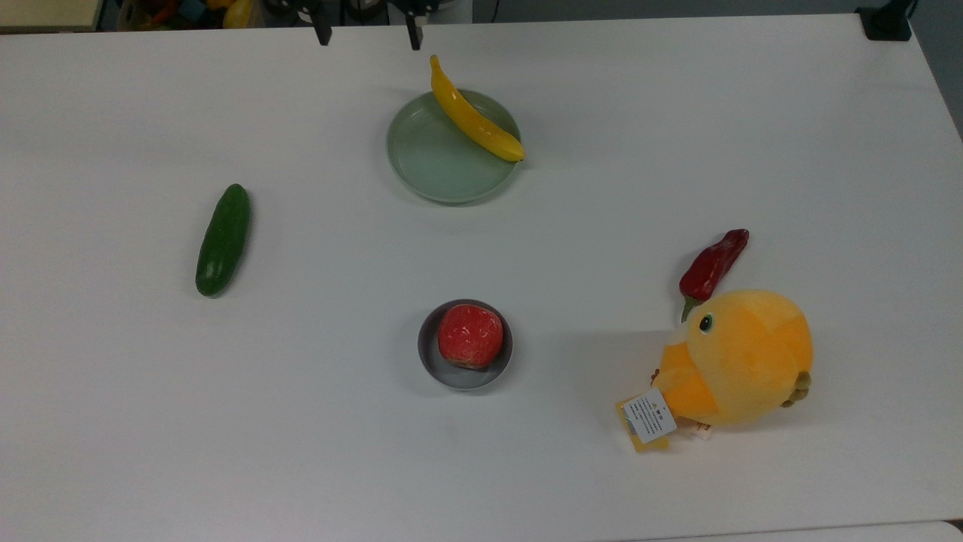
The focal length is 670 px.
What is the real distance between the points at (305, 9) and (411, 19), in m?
0.099
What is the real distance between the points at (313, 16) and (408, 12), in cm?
9.5
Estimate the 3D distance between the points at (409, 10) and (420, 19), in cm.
1.6
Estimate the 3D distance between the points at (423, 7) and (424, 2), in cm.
0.6
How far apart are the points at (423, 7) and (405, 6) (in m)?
0.016
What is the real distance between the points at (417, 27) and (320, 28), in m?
0.095
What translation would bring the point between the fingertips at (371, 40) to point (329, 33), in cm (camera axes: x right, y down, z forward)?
-4.2, -0.9, 0.6
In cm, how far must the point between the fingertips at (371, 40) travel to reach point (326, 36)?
4.4
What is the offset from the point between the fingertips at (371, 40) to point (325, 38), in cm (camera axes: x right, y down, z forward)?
-4.4, -0.1, -0.4
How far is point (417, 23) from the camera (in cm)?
62.1
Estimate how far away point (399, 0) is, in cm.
59.5
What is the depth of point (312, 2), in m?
0.613
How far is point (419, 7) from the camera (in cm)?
60.5
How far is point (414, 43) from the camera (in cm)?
63.5
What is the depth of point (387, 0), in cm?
59.1
